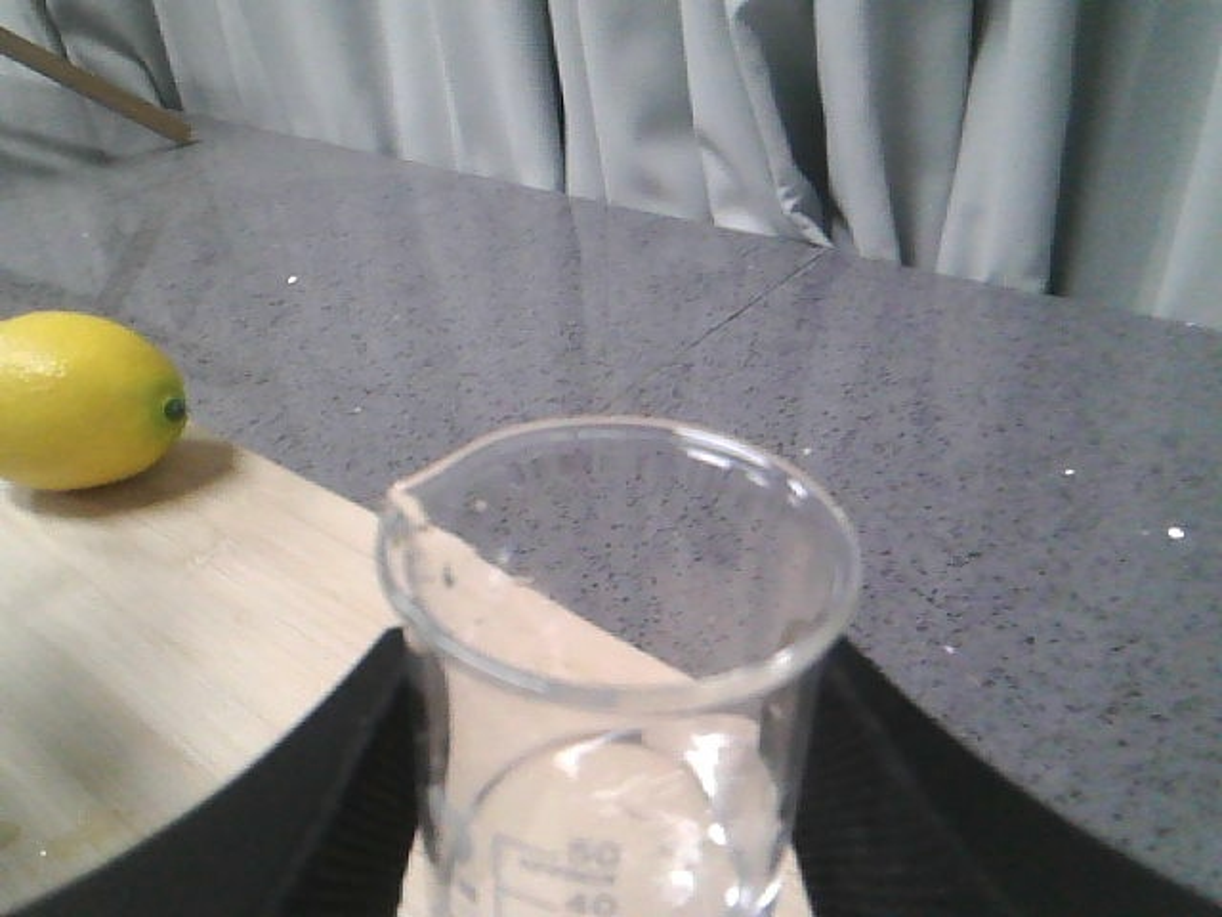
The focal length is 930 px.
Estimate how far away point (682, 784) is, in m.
0.104
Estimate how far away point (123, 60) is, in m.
0.939
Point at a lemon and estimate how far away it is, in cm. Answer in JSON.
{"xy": [90, 396], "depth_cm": 31.0}
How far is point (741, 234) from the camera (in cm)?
57.0
